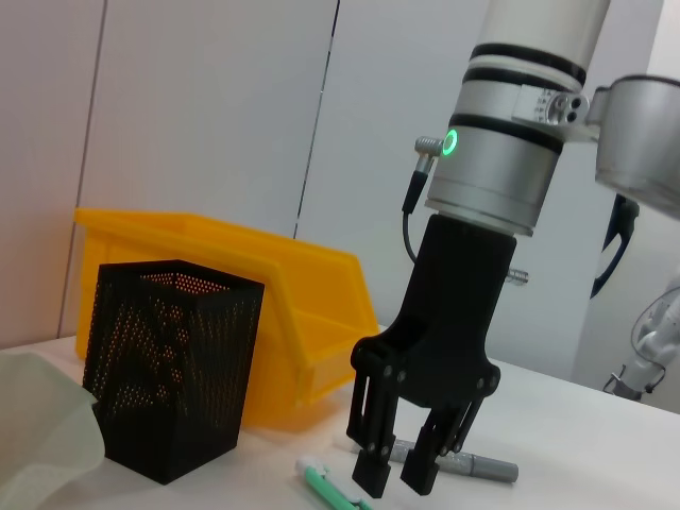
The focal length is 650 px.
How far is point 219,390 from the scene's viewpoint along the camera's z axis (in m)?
0.390

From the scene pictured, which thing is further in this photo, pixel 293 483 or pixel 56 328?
pixel 56 328

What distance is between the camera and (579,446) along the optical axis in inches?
21.89

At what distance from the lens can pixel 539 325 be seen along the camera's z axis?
83.5cm

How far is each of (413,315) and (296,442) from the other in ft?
0.567

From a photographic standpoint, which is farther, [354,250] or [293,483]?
[354,250]

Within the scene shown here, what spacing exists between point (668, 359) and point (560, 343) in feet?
3.775

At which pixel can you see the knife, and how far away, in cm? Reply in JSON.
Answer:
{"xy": [323, 481], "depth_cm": 38.7}

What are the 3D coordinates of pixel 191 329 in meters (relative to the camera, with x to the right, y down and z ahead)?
(-0.077, 0.039, 0.352)

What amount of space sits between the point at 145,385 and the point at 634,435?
1.546 feet

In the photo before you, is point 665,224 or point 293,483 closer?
point 293,483

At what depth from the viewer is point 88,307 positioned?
1.688ft

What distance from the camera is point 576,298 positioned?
821mm

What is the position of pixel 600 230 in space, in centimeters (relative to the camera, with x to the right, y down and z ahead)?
(33.2, -3.5, 80.8)

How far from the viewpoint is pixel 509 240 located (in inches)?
12.48

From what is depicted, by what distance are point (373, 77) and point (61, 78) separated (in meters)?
0.463

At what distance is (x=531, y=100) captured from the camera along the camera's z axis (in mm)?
295

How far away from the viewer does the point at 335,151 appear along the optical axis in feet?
2.948
